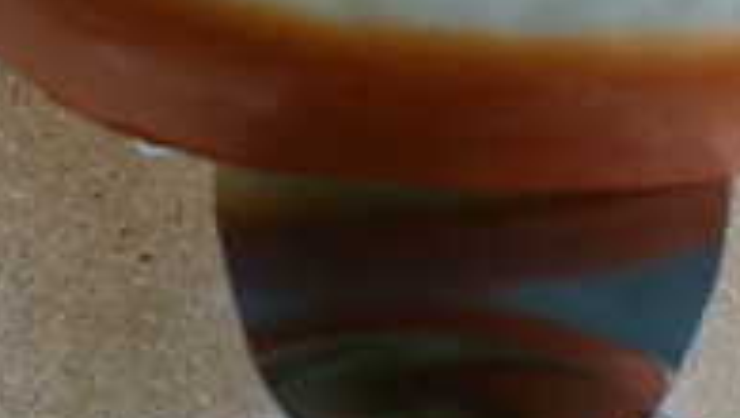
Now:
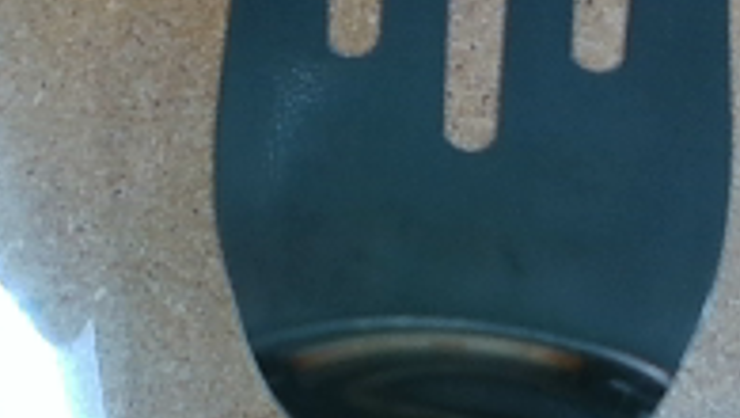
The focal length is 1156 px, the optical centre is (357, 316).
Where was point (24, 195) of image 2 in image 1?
out of view
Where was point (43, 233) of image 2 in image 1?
out of view
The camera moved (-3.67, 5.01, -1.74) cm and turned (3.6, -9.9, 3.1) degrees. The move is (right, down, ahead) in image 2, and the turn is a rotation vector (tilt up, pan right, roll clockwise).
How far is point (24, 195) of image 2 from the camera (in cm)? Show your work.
Match in image 1: out of view, so can't triangulate
Estimated depth ≈ 26.5 cm
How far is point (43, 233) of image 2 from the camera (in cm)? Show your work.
Match in image 1: out of view, so can't triangulate
Estimated depth ≈ 26.5 cm
